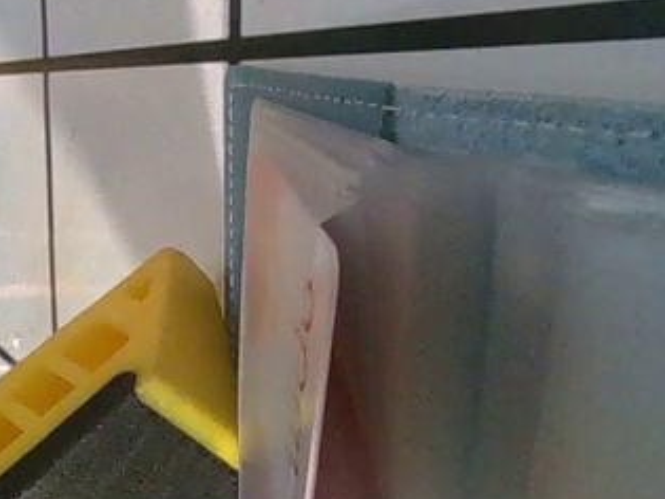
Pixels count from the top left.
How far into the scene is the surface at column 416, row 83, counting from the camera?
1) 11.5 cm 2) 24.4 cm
1)
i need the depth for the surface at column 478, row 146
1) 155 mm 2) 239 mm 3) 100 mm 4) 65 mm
3)
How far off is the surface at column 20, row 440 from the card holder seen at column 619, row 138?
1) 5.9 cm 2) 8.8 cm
2)
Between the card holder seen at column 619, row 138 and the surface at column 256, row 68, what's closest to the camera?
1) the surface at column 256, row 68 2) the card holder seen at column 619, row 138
2)
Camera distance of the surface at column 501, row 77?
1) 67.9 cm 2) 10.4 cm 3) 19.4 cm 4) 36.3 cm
2)
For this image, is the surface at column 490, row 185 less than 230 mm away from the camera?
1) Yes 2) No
1)
